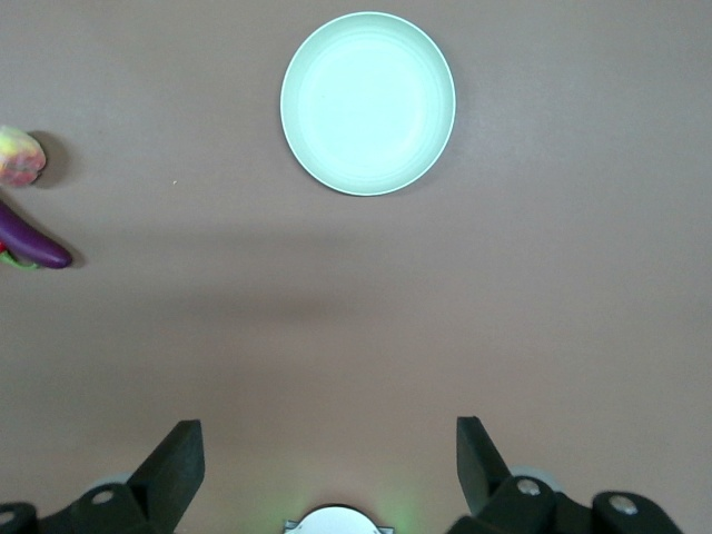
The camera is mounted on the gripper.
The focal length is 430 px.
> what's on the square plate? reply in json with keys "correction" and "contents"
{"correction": "the plate is round, not square", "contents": "nothing, it's empty"}
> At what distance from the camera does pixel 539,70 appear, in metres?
0.556
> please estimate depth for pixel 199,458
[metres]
0.145
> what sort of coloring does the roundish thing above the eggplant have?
blotchy pale yellow and pinkish red
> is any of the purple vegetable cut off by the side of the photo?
yes, on the left
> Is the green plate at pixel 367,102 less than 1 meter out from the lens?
Yes
